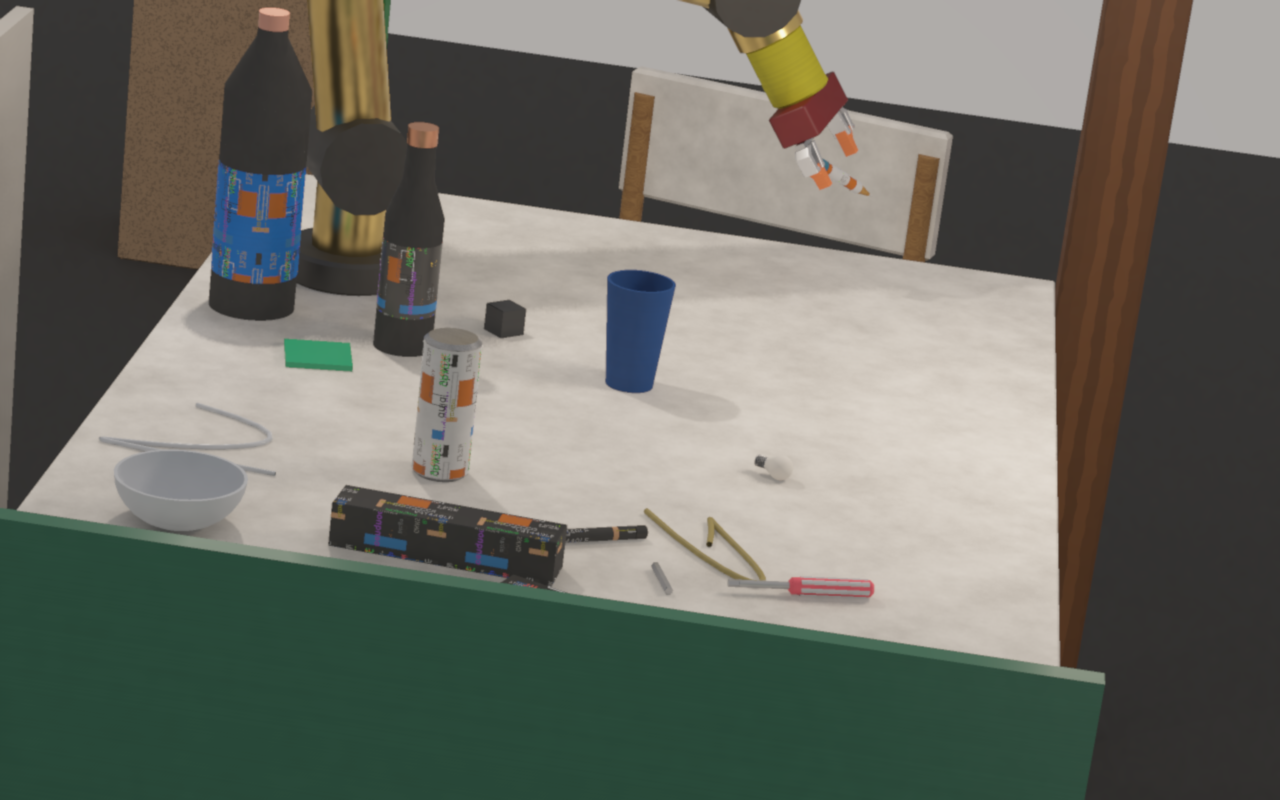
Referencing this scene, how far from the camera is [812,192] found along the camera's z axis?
14.126 feet

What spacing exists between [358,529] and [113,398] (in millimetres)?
392

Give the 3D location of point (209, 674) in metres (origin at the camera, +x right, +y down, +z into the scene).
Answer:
(-0.330, 0.210, 2.625)

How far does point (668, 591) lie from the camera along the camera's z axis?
295.0 centimetres

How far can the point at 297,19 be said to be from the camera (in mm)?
5839

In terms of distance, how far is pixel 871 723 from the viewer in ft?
8.46

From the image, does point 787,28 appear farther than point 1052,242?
No

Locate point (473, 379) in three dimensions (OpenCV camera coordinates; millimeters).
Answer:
(-151, -19, 3103)

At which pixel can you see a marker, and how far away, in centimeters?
(845, 179), 376.1 centimeters

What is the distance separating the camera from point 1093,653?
16.102 ft

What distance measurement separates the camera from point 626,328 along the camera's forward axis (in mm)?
3375

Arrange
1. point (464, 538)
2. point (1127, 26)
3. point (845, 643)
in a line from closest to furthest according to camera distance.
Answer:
point (845, 643), point (464, 538), point (1127, 26)

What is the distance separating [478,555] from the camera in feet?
9.65

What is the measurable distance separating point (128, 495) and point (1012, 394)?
1.02 metres

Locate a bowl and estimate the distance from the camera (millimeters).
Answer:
[179,488], 3015 millimeters

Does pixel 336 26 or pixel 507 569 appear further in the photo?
pixel 336 26

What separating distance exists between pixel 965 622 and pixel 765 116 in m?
1.44

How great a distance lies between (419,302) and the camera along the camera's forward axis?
11.187ft

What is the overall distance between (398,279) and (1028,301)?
794mm
